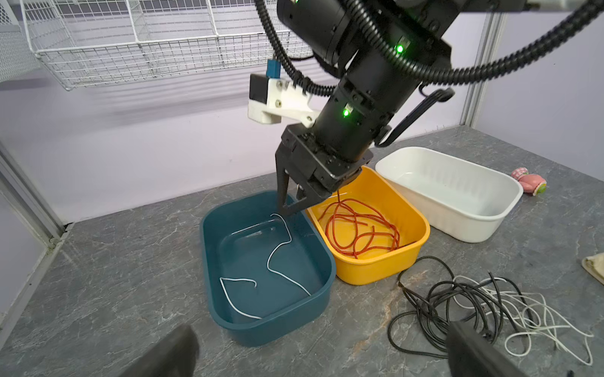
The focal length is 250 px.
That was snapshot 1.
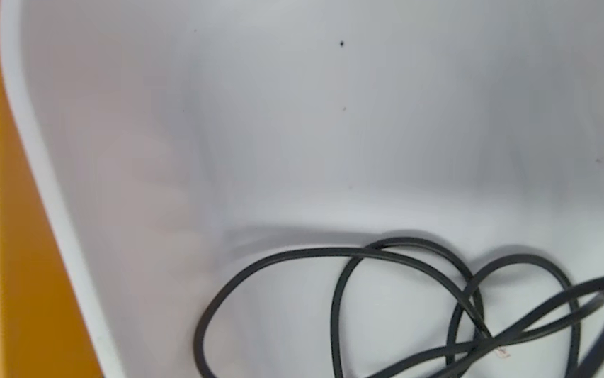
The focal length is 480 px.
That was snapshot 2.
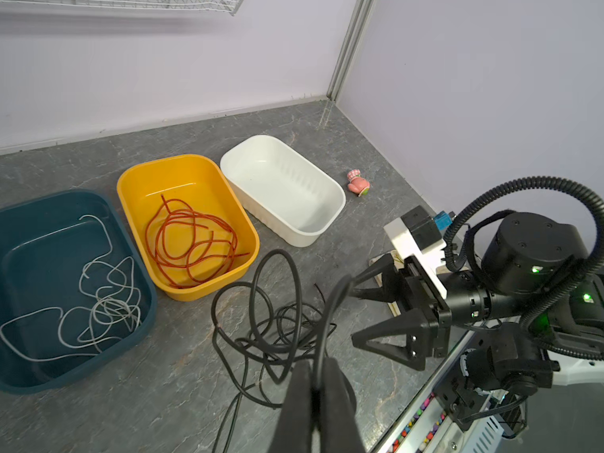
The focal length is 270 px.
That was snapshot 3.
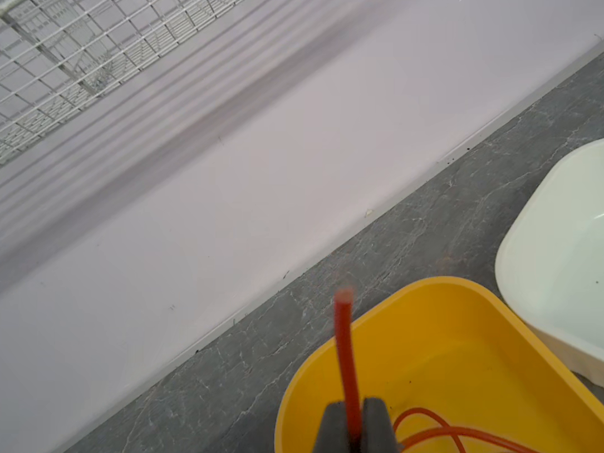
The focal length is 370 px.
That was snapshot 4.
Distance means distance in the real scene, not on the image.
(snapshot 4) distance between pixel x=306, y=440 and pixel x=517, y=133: 364 millimetres
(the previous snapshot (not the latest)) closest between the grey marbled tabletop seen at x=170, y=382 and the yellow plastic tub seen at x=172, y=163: The grey marbled tabletop
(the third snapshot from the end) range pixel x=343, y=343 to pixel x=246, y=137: 79 millimetres
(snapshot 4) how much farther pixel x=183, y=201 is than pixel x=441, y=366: 140 millimetres
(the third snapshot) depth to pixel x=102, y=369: 362 millimetres
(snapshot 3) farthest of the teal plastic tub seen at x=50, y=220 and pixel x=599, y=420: Pixel x=599, y=420
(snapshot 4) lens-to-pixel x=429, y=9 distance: 384 millimetres
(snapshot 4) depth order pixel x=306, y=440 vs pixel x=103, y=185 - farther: Pixel x=103, y=185
